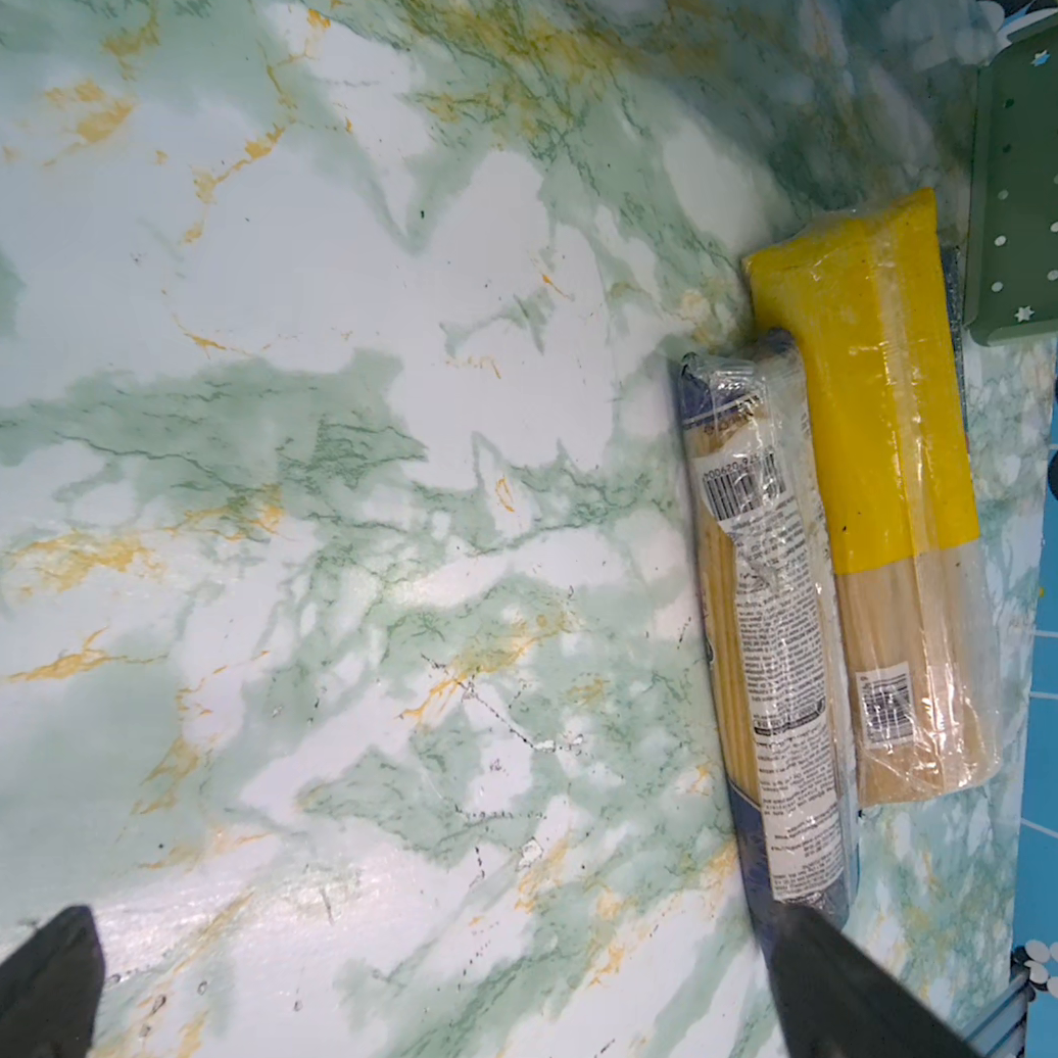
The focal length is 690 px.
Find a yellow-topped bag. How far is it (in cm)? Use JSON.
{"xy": [850, 287], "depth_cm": 29.5}
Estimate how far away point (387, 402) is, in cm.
20.1
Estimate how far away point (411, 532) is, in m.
0.21
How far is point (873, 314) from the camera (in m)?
0.30
